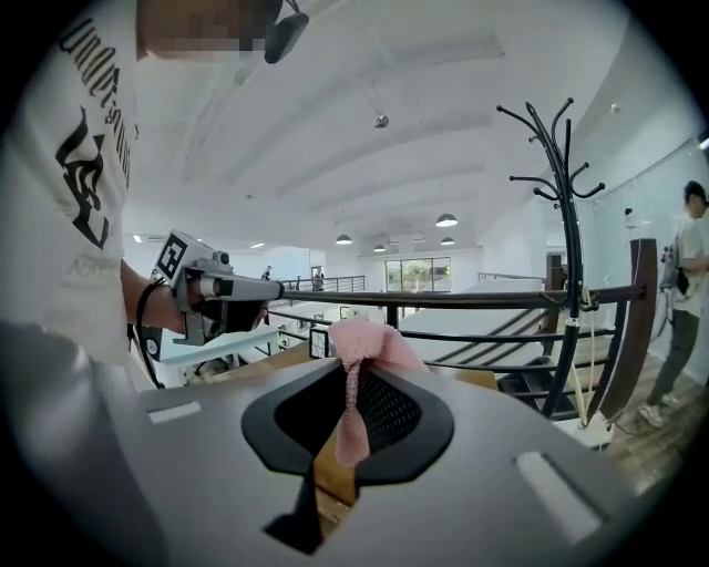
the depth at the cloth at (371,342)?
Somewhere near 0.10 m.
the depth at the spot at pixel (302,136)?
Somewhere near 2.48 m.
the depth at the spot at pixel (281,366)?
Somewhere near 0.73 m.
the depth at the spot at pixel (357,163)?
Somewhere near 3.39 m.
